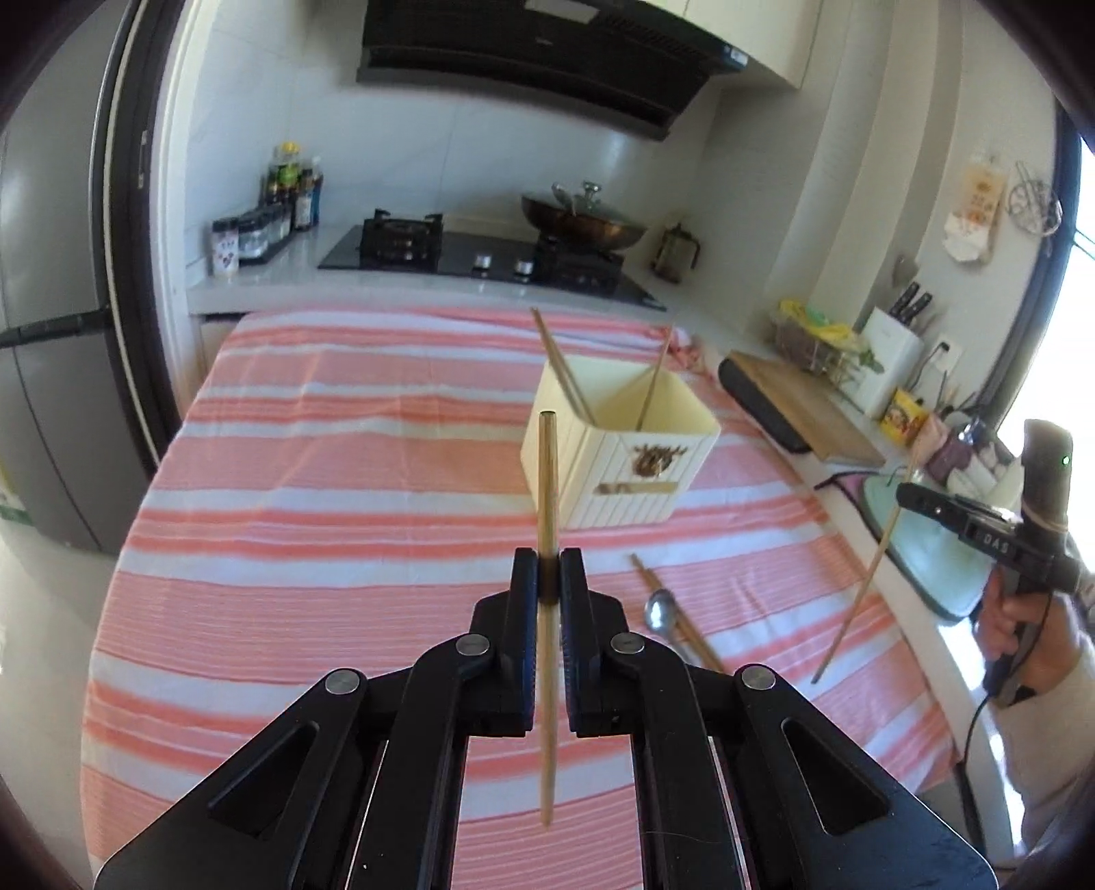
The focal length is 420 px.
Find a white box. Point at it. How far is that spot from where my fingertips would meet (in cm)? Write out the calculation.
Where the fingertips would meet: pixel (543, 563), depth ≈ 13.1 cm
White box: pixel (617, 474), depth ≈ 37.2 cm
Ahead = object depth - fingertip depth = 37.2 - 13.1 = 24.1 cm
Right of the fingertips ≈ 6.6 cm
Down from the fingertips ≈ -1.6 cm
Straight-line distance = √(ahead² + right² + down²) = √(24.1² + 6.6² + (-1.6)²) = 25.0 cm
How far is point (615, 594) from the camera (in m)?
0.365
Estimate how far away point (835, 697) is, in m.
0.302
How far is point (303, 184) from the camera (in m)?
0.802
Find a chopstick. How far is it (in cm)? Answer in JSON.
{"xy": [549, 452], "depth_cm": 15.1}
